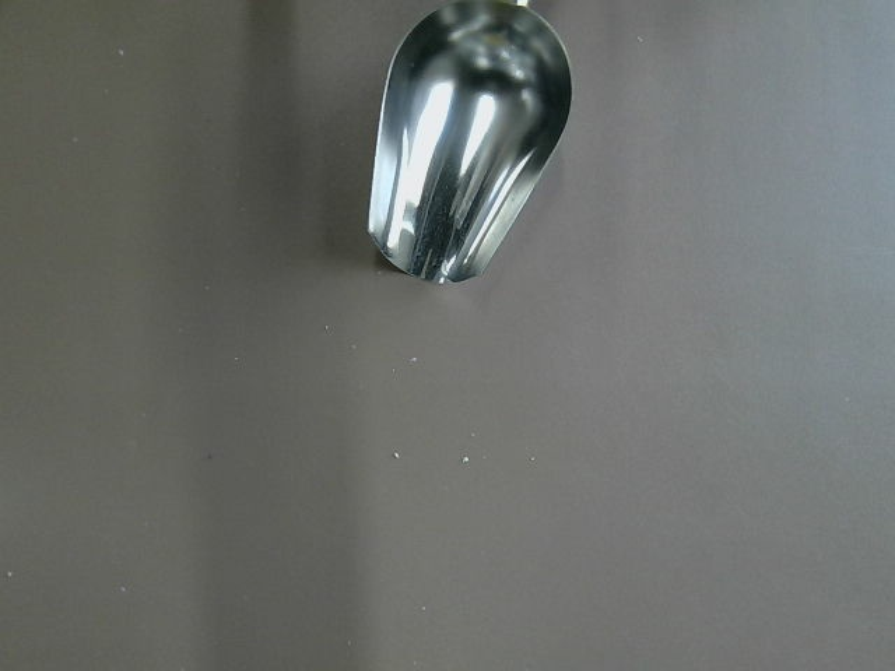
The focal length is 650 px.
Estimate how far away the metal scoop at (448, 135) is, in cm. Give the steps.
Real span ~ 9.1 cm
Opposite edges: (380, 122), (549, 155)
Span in pixels = sqrt((549 - 380)**2 + (155 - 122)**2) = 172 px
Distance = focal length * real span / span in pixels = 650 * 9.1 / 172 = 34.4 cm
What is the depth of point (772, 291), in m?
0.371
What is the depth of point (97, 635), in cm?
36.5
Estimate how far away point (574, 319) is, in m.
0.371
